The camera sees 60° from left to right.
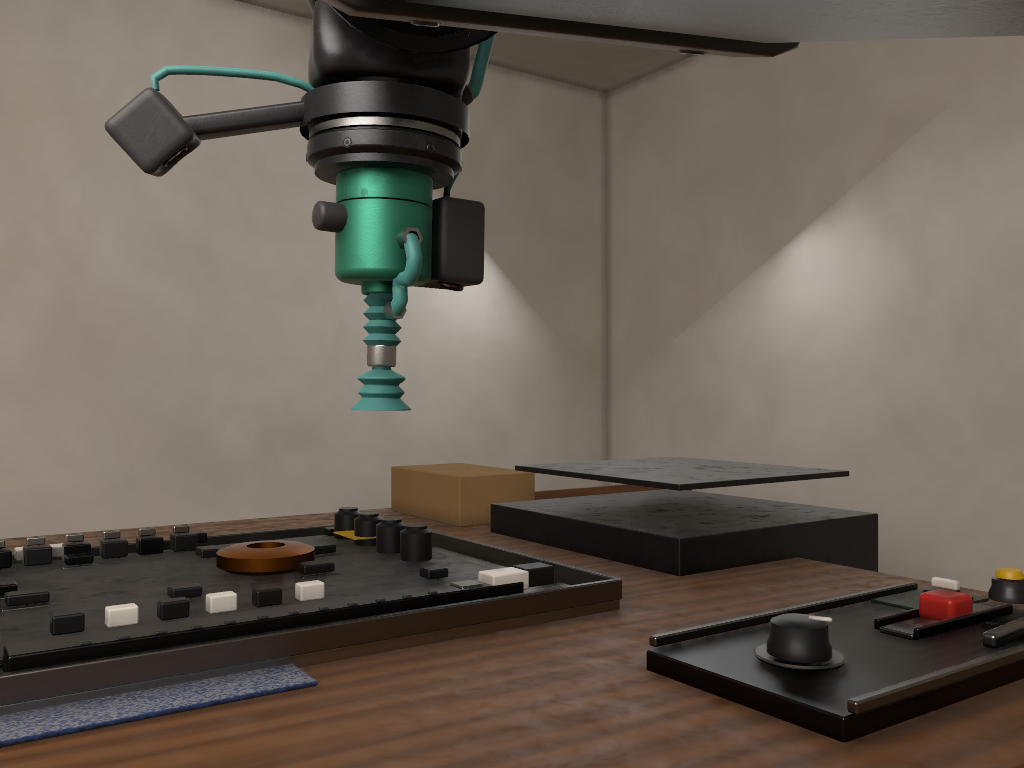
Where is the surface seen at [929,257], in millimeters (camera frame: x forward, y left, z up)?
(2602, -1222, 370)

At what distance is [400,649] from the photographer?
109.4 cm

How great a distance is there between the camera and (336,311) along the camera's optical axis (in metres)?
3.10

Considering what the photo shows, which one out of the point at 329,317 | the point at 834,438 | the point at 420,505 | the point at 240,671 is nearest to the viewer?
the point at 240,671

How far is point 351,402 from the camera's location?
3.13 metres

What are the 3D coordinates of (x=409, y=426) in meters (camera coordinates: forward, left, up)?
(3.260, 0.376, -0.156)

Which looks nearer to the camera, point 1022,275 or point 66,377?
point 1022,275

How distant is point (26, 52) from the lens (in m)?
2.57

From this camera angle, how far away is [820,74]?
291.6cm

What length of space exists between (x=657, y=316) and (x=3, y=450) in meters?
2.31

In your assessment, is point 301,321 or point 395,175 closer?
point 395,175

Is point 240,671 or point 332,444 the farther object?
point 332,444

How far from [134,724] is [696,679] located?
56.6 cm

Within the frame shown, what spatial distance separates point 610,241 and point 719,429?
989 millimetres

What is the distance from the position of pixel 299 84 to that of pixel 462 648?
2.838 ft

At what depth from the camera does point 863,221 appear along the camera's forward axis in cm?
278.2

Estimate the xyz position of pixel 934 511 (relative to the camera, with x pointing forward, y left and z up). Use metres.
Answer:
(2.584, -1.228, -0.371)

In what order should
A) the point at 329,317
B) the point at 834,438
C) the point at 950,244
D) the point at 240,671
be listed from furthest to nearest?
the point at 329,317
the point at 834,438
the point at 950,244
the point at 240,671

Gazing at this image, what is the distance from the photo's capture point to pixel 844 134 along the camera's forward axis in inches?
111.82

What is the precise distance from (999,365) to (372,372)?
2493 millimetres

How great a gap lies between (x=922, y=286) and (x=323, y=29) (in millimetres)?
2620

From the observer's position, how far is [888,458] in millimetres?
2706

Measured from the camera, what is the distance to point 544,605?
121.3cm
